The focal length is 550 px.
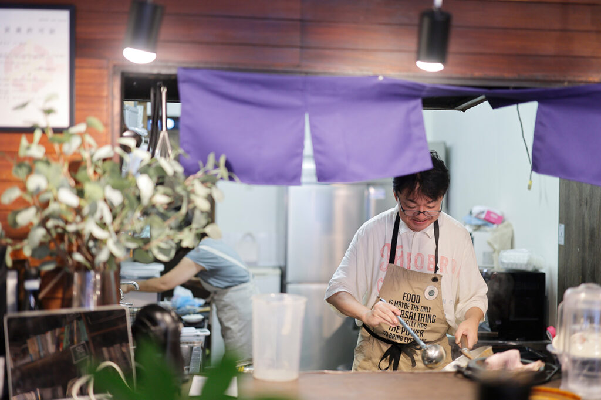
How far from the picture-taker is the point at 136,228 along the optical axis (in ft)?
6.86

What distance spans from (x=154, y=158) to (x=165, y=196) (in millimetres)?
218

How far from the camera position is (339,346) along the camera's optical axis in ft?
18.8

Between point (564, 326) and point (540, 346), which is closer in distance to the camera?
point (564, 326)

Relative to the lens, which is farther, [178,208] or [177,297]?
[177,297]

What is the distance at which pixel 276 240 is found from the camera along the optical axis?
6.80 m

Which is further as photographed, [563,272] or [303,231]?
[303,231]

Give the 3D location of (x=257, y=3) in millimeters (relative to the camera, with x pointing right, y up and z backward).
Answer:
(-201, 916, -2562)

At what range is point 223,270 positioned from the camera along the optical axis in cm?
437

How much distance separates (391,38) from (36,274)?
1880 millimetres

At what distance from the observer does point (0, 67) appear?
243 centimetres

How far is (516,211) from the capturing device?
16.2ft

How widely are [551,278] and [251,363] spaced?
2.45 meters

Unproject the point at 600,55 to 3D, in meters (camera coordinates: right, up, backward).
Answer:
(1.49, 0.72, -2.73)

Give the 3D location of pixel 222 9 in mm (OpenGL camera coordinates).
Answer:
(-364, 885, -2551)

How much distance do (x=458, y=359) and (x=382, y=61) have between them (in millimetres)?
1479

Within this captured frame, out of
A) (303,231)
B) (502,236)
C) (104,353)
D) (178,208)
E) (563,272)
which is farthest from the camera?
(303,231)

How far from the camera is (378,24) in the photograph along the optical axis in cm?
263

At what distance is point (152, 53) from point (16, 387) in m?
1.44

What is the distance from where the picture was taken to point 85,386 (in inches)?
82.4

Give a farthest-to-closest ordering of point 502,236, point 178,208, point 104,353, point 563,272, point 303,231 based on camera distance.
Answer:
point 303,231
point 502,236
point 563,272
point 178,208
point 104,353

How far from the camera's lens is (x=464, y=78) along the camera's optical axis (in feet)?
8.75

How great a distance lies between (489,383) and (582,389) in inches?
35.8
